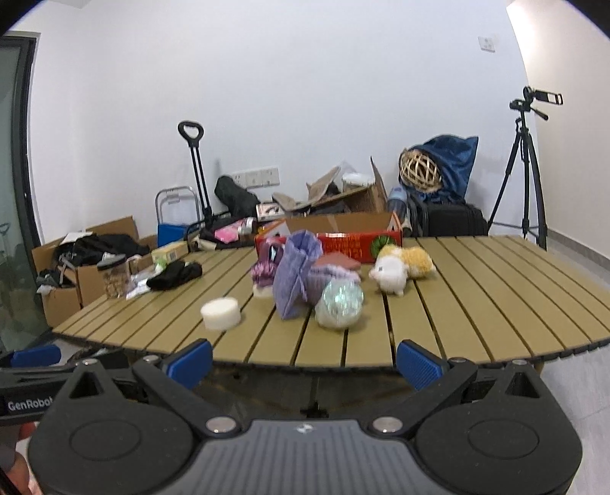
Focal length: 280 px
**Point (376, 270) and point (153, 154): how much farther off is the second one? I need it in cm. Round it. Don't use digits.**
ninety-three centimetres

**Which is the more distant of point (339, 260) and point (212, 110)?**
point (212, 110)

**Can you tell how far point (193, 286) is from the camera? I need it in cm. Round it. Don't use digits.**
sixty-one centimetres

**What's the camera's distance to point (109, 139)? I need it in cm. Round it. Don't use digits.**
one hundred thirty-eight centimetres

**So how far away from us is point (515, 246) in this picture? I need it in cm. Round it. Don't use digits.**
sixty-one centimetres

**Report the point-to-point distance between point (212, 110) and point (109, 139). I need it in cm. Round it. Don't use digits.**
eighty-two centimetres

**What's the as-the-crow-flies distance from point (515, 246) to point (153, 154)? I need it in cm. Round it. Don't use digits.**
one hundred seventy-eight centimetres

